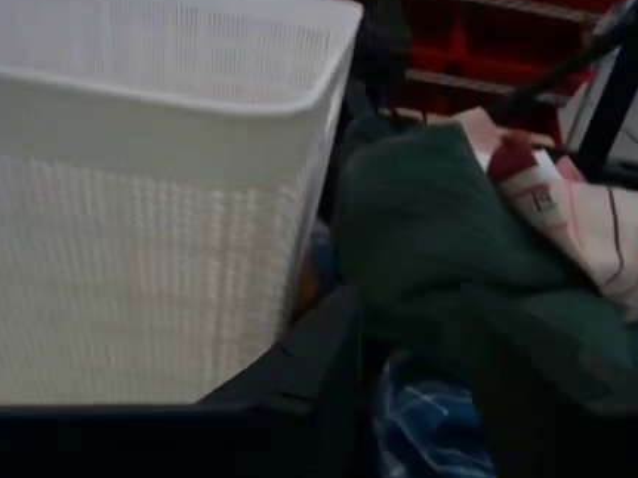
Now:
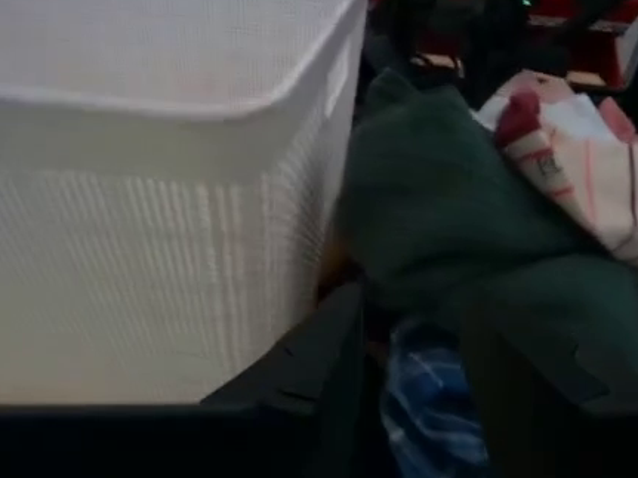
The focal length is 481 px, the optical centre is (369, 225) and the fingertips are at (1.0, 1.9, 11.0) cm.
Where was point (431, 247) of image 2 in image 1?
[434, 274]
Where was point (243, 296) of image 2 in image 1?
[241, 317]
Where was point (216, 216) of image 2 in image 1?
[227, 225]
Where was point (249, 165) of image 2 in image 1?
[270, 171]
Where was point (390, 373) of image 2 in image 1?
[384, 407]
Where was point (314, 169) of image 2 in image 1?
[310, 197]
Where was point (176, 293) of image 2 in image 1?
[172, 309]
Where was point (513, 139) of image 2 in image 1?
[508, 176]
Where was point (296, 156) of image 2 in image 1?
[305, 174]
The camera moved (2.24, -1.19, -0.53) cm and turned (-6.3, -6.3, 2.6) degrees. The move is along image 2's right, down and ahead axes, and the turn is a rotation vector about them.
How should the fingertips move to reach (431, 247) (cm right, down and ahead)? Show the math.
In image 1: (434, 274)
Lens distortion: small
With the camera's turn undone = (434, 274) rotated by (6.3, 6.3, -2.6) degrees = (489, 217)
Disparity in x = 489 - 431 = 58 px
Pixels from centre = 489 - 369 = 120 px
Depth = (focal length * move right - pixels from centre * move ahead) / disparity = (481 * 2.24 - 120 * (-0.53)) / 58 = (1077.44 - (-63.6)) / 58 = 1141.04 / 58 = 19.7 cm
Right of the camera = (x - centre x) * depth / focal length = (431 - 369) * 19.7 / 481 = 2.5 cm
Down from the camera = (y - centre y) * depth / focal length = (247 - 225) * 19.7 / 481 = 0.9 cm
From the fingertips = (right, down, depth) - fingertips = (2.5, 0.9, 19.7) - (1.0, 1.9, 11.0) = (1.5, -1.0, 8.7) cm
Would the fingertips close on that exact spot? no
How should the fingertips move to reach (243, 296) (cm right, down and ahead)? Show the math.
In image 1: (241, 317)
Lens distortion: small
With the camera's turn undone = (241, 317) rotated by (6.3, 6.3, -2.6) degrees = (301, 266)
Disparity in x = 301 - 243 = 58 px
Pixels from centre = 301 - 369 = -68 px
Depth = (focal length * move right - pixels from centre * move ahead) / disparity = (481 * 2.24 - (-68) * (-0.53)) / 58 = (1077.44 - 36.04) / 58 = 1041.4 / 58 = 18.0 cm
Right of the camera = (x - centre x) * depth / focal length = (243 - 369) * 18.0 / 481 = -4.7 cm
Down from the camera = (y - centre y) * depth / focal length = (296 - 225) * 18.0 / 481 = 2.7 cm
From the fingertips = (right, down, depth) - fingertips = (-4.7, 2.7, 18.0) - (1.0, 1.9, 11.0) = (-5.7, 0.8, 7.0) cm
Would the fingertips close on that exact spot? no
